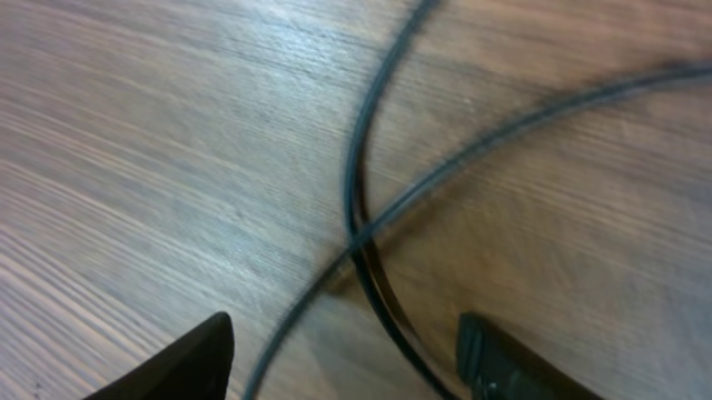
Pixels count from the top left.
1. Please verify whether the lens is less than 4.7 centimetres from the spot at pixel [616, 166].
no
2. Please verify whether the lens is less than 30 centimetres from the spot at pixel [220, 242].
yes
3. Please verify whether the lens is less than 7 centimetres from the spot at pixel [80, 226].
no
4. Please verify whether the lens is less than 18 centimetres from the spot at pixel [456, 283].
yes
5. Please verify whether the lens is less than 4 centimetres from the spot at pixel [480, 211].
no
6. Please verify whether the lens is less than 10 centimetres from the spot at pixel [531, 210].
yes
